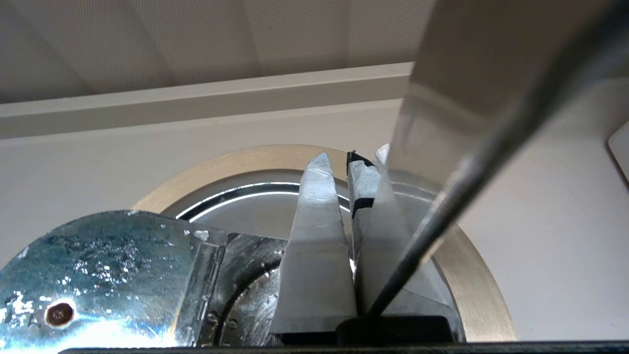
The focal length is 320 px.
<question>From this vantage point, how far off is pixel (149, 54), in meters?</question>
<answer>0.238 m</answer>
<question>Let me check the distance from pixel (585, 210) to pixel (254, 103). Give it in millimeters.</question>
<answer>270 mm</answer>
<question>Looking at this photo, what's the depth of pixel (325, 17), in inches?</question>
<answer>8.9 in</answer>
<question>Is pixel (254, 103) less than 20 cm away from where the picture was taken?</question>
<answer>no</answer>
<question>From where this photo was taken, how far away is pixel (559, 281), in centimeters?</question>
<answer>21.5 cm</answer>
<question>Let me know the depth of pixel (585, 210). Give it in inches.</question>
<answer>9.3 in</answer>
